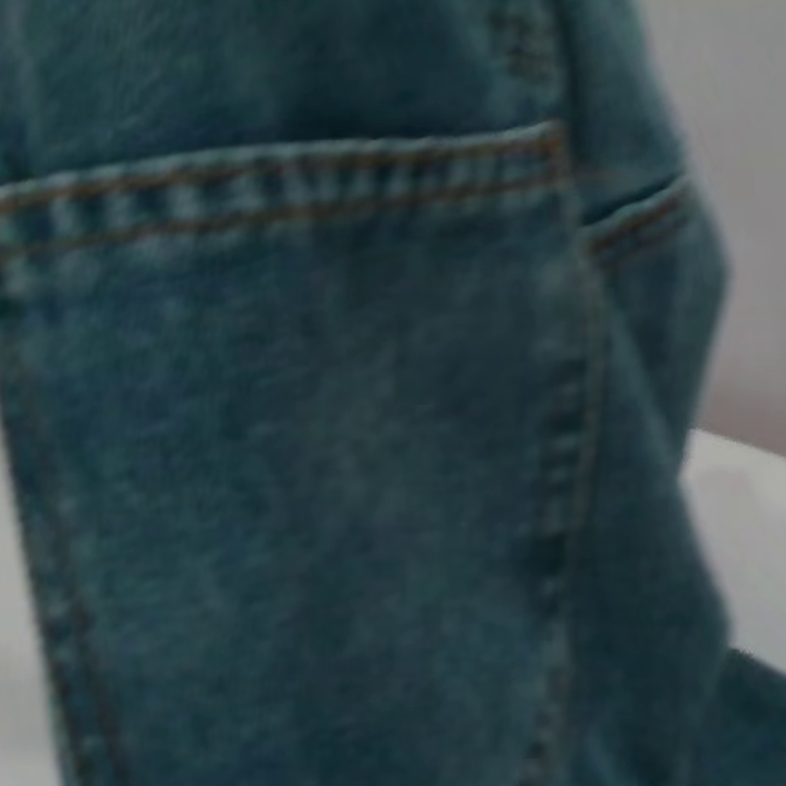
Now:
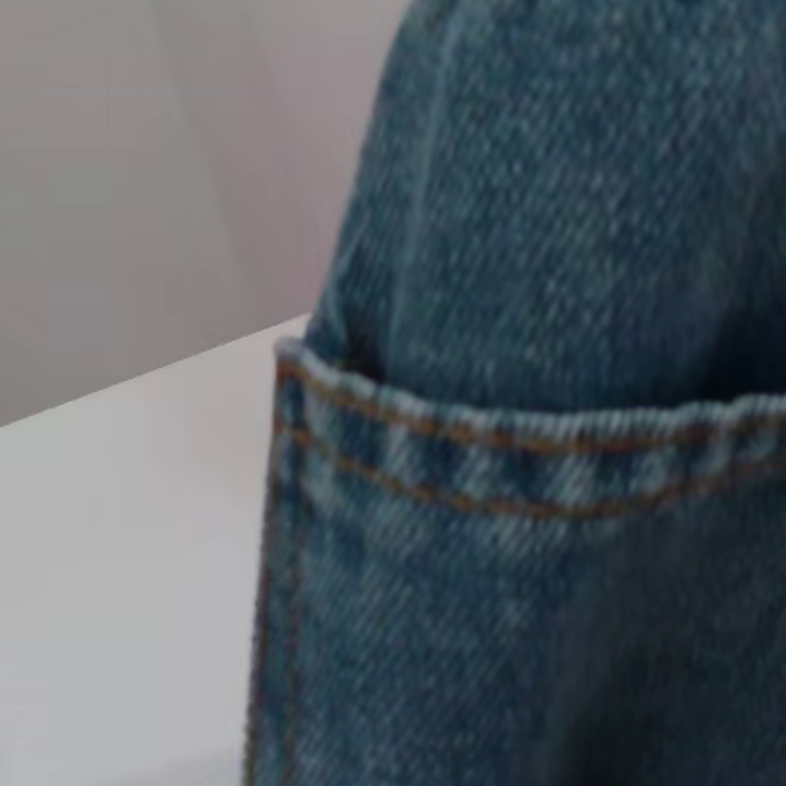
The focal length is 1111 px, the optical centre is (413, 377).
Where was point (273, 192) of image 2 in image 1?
out of view
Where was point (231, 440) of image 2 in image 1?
out of view
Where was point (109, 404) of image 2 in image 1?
out of view
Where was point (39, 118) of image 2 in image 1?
out of view
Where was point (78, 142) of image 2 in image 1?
out of view
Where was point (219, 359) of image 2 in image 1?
out of view
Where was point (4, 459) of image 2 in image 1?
out of view
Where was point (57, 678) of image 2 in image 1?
out of view
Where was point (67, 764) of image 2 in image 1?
out of view
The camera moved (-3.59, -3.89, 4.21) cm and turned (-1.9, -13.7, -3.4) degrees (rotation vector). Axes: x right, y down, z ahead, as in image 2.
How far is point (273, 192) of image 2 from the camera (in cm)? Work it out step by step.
Same point in image 1: out of view, so can't triangulate
Estimated depth ≈ 89.0 cm
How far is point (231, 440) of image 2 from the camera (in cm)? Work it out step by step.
Same point in image 1: out of view, so can't triangulate
Estimated depth ≈ 60.2 cm
